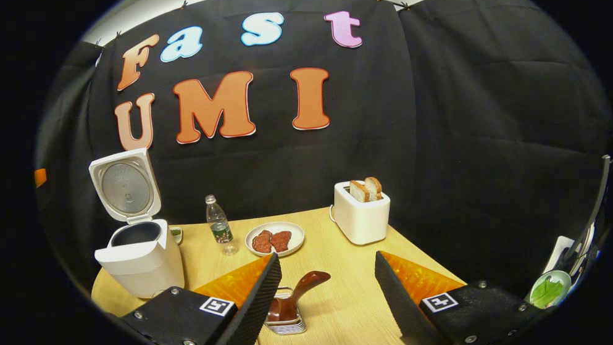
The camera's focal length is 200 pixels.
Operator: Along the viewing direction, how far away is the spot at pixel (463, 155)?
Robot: 65 cm
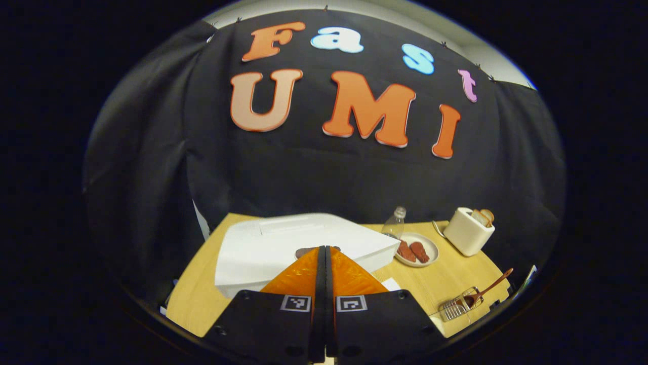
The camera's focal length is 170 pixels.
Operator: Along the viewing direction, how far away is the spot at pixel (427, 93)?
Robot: 49 cm
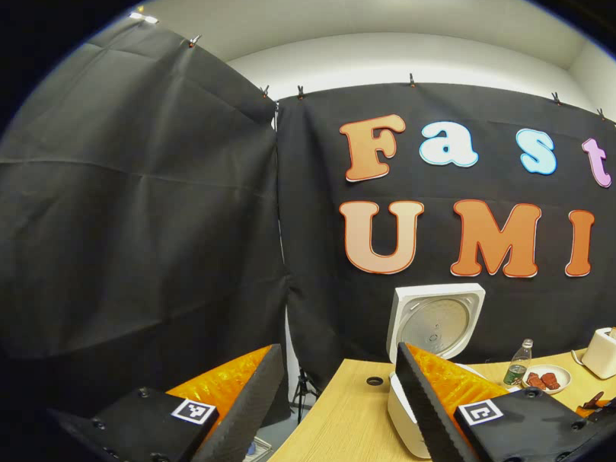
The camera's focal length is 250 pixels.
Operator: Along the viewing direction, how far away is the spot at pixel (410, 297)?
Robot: 46 cm
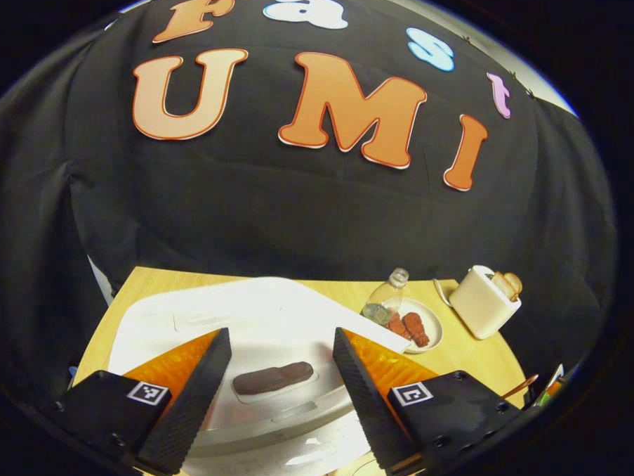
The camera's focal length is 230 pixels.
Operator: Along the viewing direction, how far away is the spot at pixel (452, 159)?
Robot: 55 cm
